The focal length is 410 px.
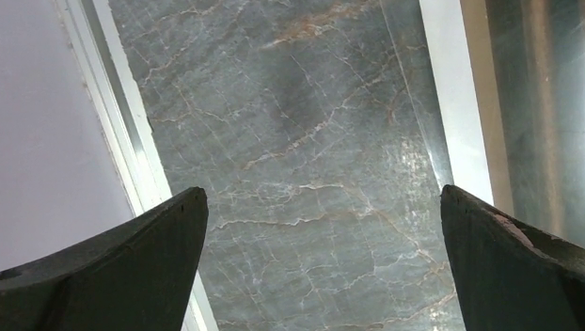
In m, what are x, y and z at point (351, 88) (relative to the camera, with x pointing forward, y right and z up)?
(0.199, 0.029, 0.038)

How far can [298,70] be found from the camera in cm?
20.4

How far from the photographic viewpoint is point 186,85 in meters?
0.228

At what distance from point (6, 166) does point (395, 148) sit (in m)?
0.225

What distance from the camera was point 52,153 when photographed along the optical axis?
0.910 feet

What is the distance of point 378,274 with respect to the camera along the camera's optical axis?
0.236 metres

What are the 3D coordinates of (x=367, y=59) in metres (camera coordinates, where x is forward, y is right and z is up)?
(0.191, 0.036, 0.051)

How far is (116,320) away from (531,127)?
178 millimetres

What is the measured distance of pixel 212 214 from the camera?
25.9 centimetres

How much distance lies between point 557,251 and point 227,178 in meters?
0.188

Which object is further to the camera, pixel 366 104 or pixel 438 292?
pixel 438 292

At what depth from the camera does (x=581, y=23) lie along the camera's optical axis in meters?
0.155

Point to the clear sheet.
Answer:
(580, 86)

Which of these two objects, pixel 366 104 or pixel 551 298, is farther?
pixel 366 104

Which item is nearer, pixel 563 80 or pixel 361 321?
pixel 563 80

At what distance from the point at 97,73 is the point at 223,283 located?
6.24 inches

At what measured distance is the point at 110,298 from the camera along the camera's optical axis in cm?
8.7

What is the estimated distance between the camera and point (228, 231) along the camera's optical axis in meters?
0.260
